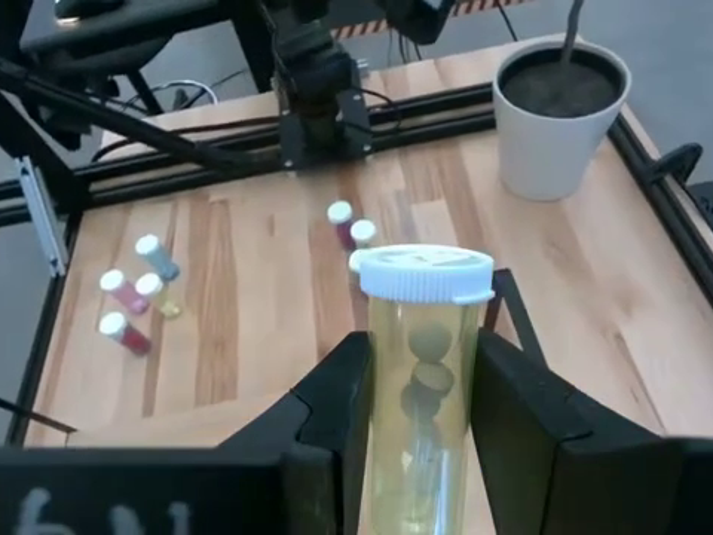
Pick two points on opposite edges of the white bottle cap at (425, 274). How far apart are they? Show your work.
Actual span ≈ 2.7 cm
Opposite edges: (359, 271), (491, 277)
Span in pixels = sqrt((491 - 359)^2 + (277 - 271)^2) = 132 px
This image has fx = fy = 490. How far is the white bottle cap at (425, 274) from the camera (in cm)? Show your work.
Distance from the camera = focal length * actual span / span in pixels = 490 * 2.7 / 132 = 10.0 cm
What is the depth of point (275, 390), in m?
0.497
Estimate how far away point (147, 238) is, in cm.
55.4
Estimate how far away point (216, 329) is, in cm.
54.6
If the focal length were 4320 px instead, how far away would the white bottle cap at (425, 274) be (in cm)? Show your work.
Distance from the camera = focal length * actual span / span in pixels = 4320 * 2.7 / 132 = 88.4 cm
